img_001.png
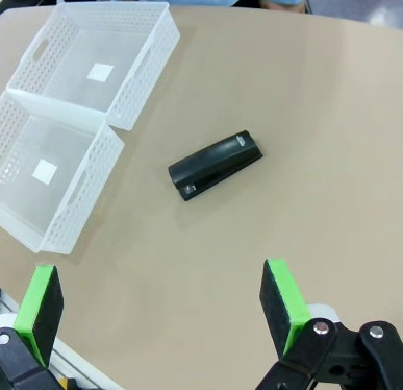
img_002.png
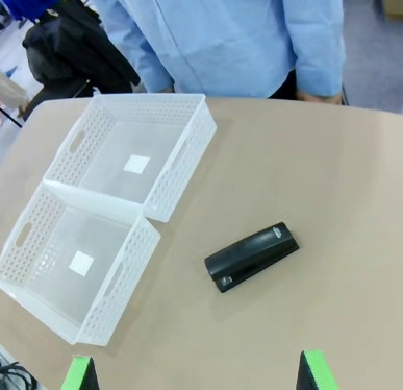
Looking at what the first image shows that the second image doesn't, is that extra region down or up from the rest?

down

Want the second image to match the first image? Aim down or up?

down

